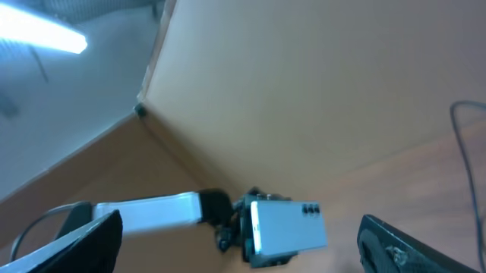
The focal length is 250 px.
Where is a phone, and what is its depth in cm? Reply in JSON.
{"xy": [287, 221], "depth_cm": 35.9}
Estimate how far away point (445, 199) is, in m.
0.41
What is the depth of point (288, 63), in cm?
65.7
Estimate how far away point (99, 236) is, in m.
0.08
